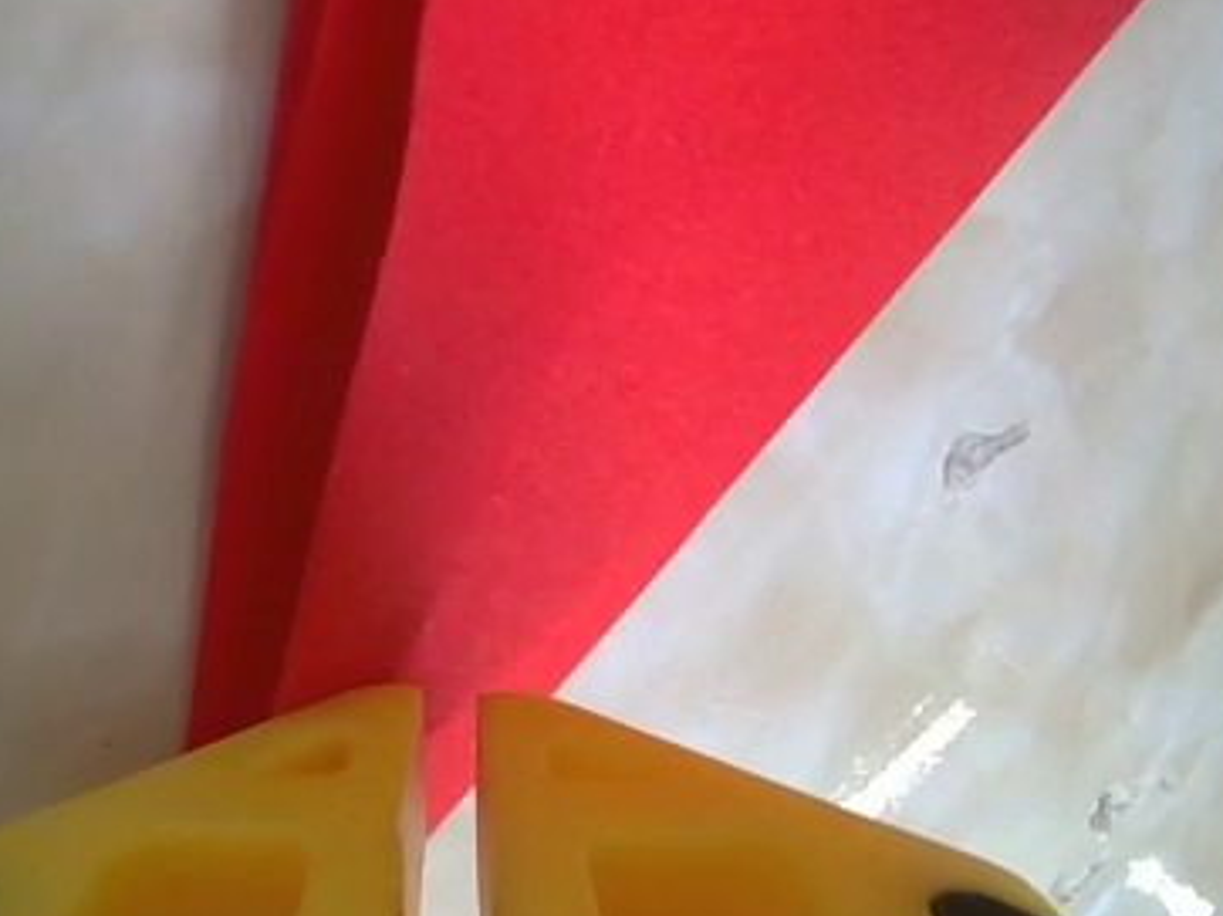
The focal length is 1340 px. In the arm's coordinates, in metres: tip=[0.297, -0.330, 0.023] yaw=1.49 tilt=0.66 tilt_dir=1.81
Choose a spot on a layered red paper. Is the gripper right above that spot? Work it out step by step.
Layered red paper: at (677, 35)
Where the gripper would land: (395, 705)
Error right in the image ≈ 0.023 m
Error up in the image ≈ 0.048 m
Image right, in the arm's axes = (cos(yaw), sin(yaw)) = (cos(1.49), sin(1.49)) = (0.081, 0.997)
Image up, in the arm's axes = (-sin(yaw), cos(yaw)) = (-0.997, 0.081)
Move = error right * image right + error up * image up = 0.023 * (0.081, 0.997) + 0.048 * (-0.997, 0.081) = (-0.046, 0.027) m
New position = tip + move = (0.297, -0.330) + (-0.046, 0.027) = (0.251, -0.303) m
Distance to move = sqrt((-0.046)^2 + 0.027^2) = 0.053 m
Lined up (within 0.02 m)? 0.053 >= 0.02, so no
